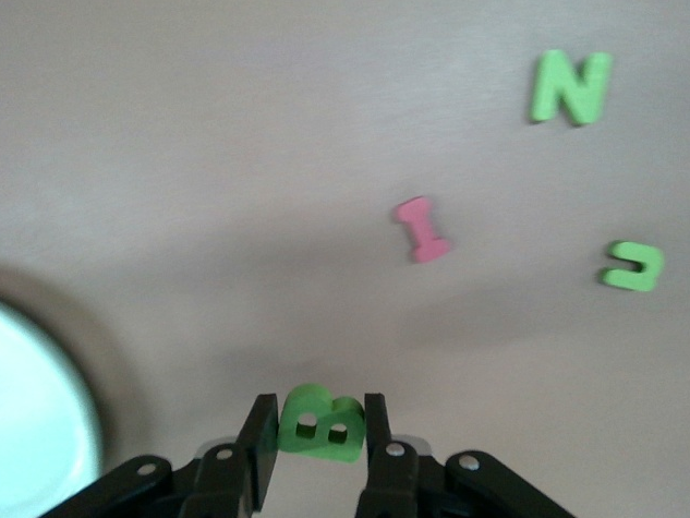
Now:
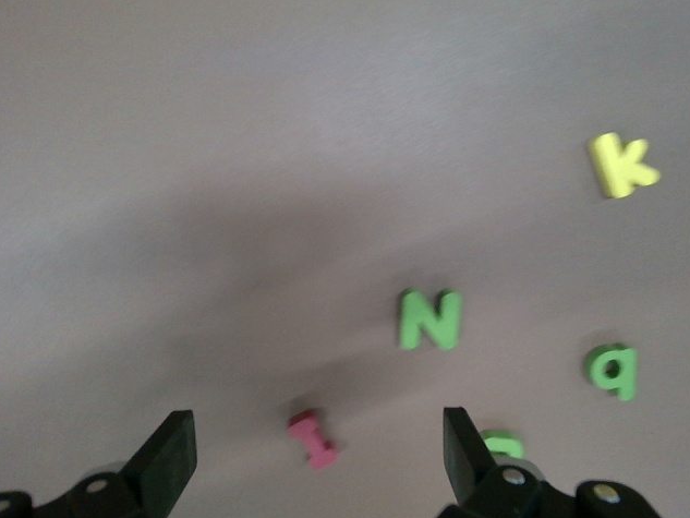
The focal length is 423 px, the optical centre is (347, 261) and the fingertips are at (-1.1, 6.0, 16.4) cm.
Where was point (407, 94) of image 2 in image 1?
out of view
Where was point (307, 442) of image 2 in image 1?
[414, 229]
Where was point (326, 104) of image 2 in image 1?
out of view
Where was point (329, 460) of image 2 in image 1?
[440, 253]
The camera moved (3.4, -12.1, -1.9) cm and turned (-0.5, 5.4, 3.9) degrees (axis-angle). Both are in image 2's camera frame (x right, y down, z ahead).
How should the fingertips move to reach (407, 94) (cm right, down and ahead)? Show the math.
Same point in image 1: out of view, so can't triangulate
Estimated depth ~ 20.1 cm
Right of the camera = (x - centre x) * depth / focal length = (407 - 347) * 20.1 / 423 = 2.9 cm
Down from the camera = (y - centre y) * depth / focal length = (94 - 261) * 20.1 / 423 = -7.9 cm
Offset = (right, down, depth) - fingertips = (2.9, -7.9, 20.1) - (-1.1, 6.0, 16.4) = (4.0, -13.9, 3.7) cm
Between the fingers? no
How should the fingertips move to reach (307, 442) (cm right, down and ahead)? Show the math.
Same point in image 1: (414, 229)
Lens distortion: small
Without the rotation = (414, 229) rotated by (0.5, -5.4, -3.9) degrees = (371, 223)
Shift in y = 223 - 442 = -219 px
Pixels from centre = 223 - 261 = -38 px
Depth = (focal length * move down - pixels from centre * move ahead) / shift = (423 * (-12.1) - (-38) * (-1.9)) / (-219) = (-5118.3 - 72.2) / (-219) = -5190.5 / (-219) = 23.7 cm
Right of the camera = (x - centre x) * depth / focal length = (307 - 347) * 23.7 / 423 = -2.2 cm
Down from the camera = (y - centre y) * depth / focal length = (442 - 261) * 23.7 / 423 = 10.1 cm
Offset = (right, down, depth) - fingertips = (-2.2, 10.1, 23.7) - (-1.1, 6.0, 16.4) = (-1.1, 4.1, 7.3) cm
Between the fingers? no
